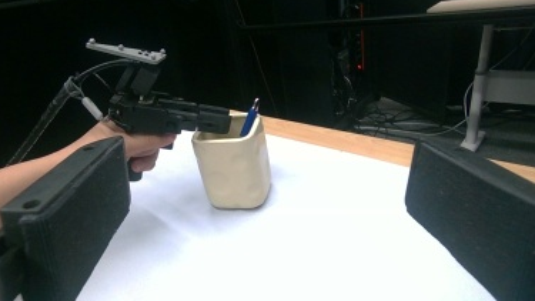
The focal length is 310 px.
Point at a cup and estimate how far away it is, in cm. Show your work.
Position in the image: (231, 154)
Endpoints: (199, 168), (267, 157)
Size in the image = √((267 - 199)² + (168 - 157)²) = 69 px
True size ≈ 8.8 cm
Depth = focal length × true size / size in the image = 310 × 8.8 / 69 = 39.5 cm
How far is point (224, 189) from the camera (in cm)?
39.5
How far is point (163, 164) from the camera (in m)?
0.57
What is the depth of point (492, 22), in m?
0.88
